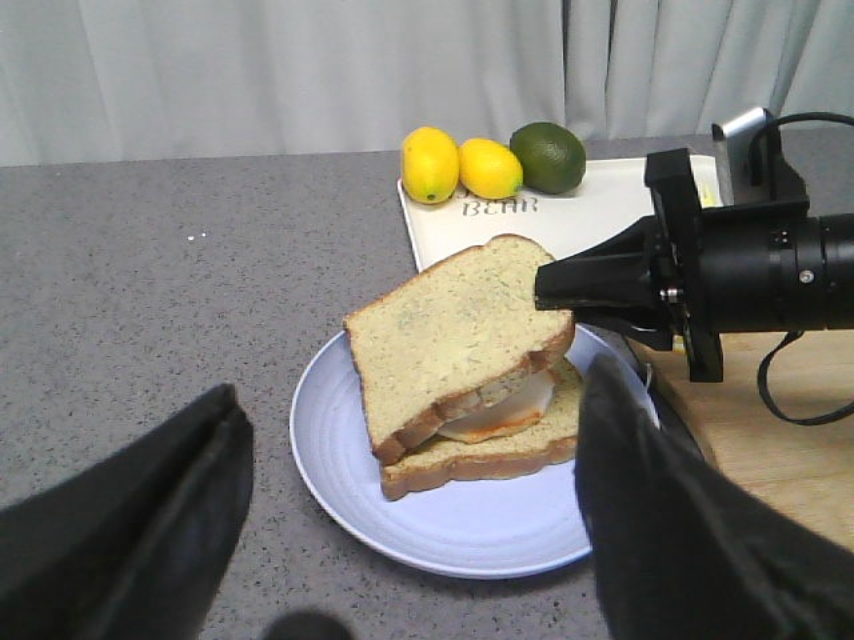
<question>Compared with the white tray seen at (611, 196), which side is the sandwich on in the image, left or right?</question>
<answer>left</answer>
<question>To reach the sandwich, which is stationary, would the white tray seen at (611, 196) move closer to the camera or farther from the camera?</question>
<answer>closer</answer>
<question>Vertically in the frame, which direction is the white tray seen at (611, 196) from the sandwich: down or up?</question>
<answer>up</answer>
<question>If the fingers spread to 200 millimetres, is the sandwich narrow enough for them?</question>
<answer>yep</answer>
